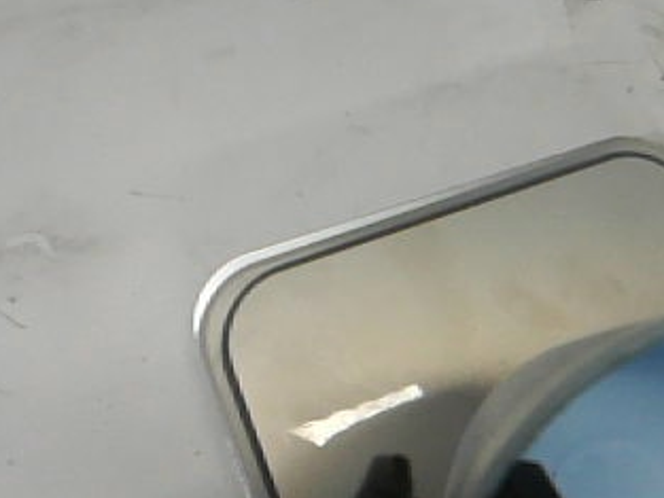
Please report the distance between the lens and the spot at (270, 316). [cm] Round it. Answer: 26 cm
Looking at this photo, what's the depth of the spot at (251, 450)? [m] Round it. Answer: 0.25 m
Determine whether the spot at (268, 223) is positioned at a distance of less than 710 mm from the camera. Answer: Yes
